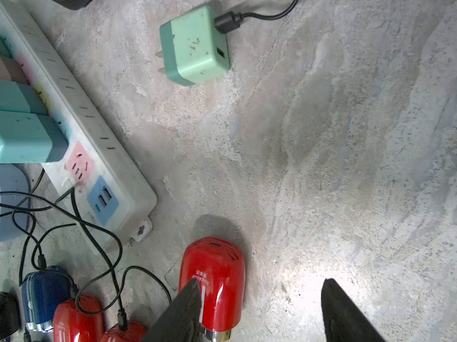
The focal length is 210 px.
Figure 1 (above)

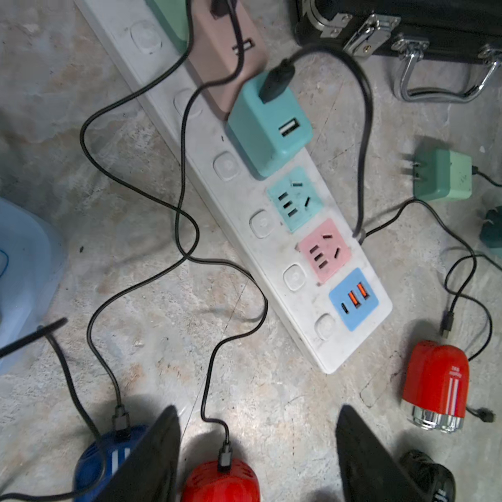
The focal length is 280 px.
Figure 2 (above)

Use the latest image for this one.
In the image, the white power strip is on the left.
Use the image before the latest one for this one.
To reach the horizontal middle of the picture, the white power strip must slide right.
